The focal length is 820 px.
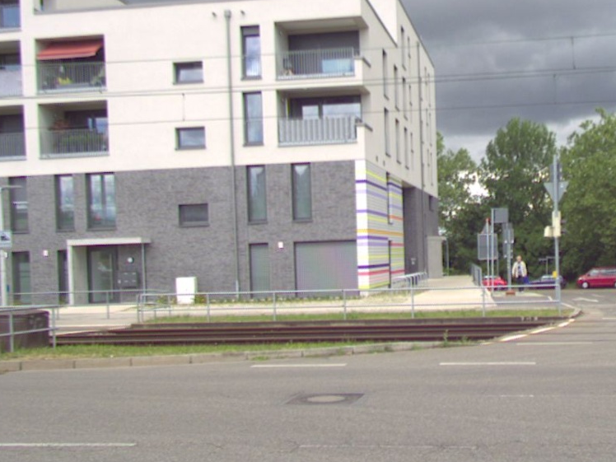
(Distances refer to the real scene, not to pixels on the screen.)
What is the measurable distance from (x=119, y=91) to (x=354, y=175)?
11.4 metres

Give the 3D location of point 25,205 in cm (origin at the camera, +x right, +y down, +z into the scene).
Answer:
(-1458, -126, 4573)

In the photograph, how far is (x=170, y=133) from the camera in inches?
1498

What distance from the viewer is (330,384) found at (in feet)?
34.1

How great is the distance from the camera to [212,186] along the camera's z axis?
123 feet

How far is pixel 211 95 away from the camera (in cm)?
3758

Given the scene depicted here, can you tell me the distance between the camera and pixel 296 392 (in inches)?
391

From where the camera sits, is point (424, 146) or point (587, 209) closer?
point (424, 146)

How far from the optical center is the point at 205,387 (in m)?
10.7

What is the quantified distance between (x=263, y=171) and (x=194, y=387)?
87.3 ft

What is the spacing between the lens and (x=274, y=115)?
36.9 meters

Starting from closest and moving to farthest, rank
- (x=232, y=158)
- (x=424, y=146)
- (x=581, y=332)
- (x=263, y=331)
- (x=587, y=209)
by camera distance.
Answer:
(x=581, y=332)
(x=263, y=331)
(x=232, y=158)
(x=424, y=146)
(x=587, y=209)

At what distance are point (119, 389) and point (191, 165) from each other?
27.4m

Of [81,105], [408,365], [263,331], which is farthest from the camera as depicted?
[81,105]

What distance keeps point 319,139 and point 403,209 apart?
53.8ft

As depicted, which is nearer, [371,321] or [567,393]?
[567,393]

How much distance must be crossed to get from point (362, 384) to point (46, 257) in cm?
3184

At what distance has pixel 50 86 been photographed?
40430 millimetres

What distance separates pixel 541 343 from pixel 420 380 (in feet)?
18.4

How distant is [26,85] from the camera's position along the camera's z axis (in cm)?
3988

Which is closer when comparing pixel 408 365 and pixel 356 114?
pixel 408 365

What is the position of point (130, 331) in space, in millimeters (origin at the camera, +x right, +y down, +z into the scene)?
(-4856, 2743, 23850)

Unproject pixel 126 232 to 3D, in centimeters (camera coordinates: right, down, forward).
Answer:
(-800, 11, 3855)
